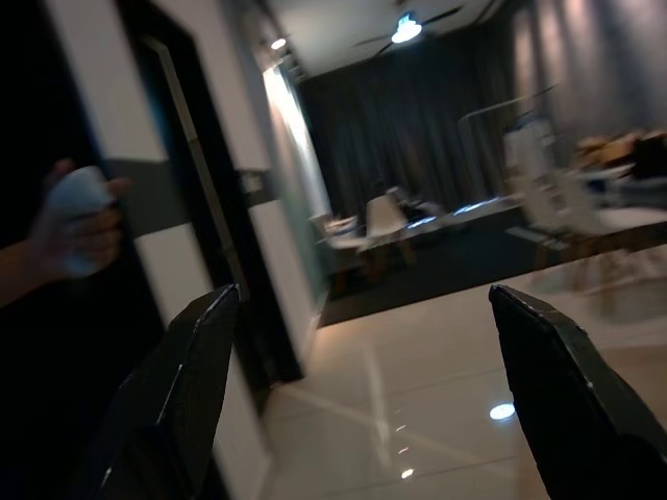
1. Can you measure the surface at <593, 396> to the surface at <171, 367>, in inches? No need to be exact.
about 3 inches
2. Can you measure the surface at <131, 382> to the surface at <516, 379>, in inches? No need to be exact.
about 3 inches
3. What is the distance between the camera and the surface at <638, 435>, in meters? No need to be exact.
about 0.06 meters
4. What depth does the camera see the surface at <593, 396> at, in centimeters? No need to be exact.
about 7 centimeters
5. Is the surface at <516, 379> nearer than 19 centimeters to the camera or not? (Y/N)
Y
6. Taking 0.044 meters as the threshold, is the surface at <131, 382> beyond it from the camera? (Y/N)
Y
